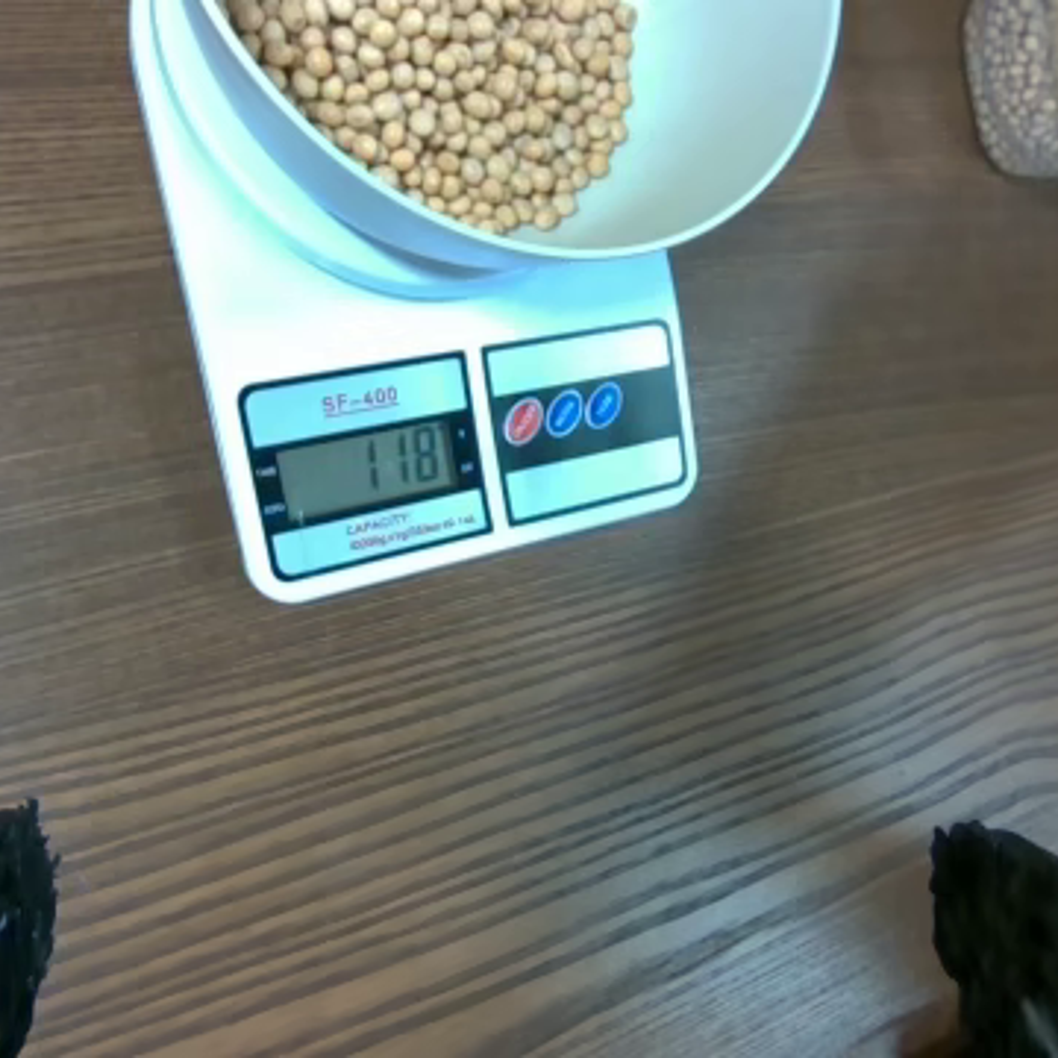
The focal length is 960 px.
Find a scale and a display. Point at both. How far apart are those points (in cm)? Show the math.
Scale: at (451, 401), depth ≈ 28.2 cm
Display: at (392, 465), depth ≈ 27.6 cm
Offset across the image ≈ 2.6 cm
Depth offset = 28.2 - 27.6 = 0.6 cm
Distance = √(offset across the image² + depth offset²) = √(2.6² + 0.6²) = 2.7 cm
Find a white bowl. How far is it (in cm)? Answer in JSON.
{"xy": [733, 60], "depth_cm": 26.0}
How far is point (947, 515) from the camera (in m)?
0.390
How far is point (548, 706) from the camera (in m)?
0.316
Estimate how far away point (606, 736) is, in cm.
32.4
